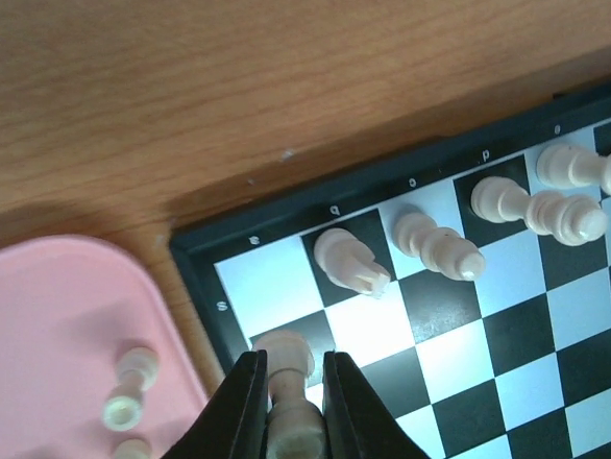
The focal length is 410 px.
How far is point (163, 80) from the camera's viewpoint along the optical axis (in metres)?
0.145

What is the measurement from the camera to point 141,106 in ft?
0.477

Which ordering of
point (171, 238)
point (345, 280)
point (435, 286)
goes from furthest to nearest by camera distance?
point (435, 286) > point (171, 238) > point (345, 280)

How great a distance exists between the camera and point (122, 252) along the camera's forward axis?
0.143 m

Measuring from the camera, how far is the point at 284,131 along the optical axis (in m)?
0.158

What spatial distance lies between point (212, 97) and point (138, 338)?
0.099 m

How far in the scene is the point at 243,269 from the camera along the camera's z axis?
0.493 feet

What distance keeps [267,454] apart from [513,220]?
121 millimetres

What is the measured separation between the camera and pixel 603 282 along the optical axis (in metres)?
0.185

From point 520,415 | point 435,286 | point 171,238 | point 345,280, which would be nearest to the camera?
point 345,280

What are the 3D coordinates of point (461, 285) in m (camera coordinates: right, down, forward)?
(0.065, 0.023, 0.170)

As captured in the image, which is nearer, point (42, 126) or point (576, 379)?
point (42, 126)

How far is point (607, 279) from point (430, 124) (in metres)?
0.108

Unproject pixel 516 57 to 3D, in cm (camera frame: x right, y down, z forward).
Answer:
(8.8, -7.1, 17.0)

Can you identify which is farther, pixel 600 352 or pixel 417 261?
pixel 600 352

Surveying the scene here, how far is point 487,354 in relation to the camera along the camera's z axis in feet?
0.595

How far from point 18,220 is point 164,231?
0.052 metres

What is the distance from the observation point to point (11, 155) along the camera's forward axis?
14.0 cm

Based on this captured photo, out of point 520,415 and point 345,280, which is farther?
point 520,415

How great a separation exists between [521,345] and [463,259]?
9.2cm

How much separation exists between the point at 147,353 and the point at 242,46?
0.408 ft

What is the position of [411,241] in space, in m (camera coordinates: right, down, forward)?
(0.038, 0.004, 0.149)

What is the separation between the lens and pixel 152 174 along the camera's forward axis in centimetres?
15.2
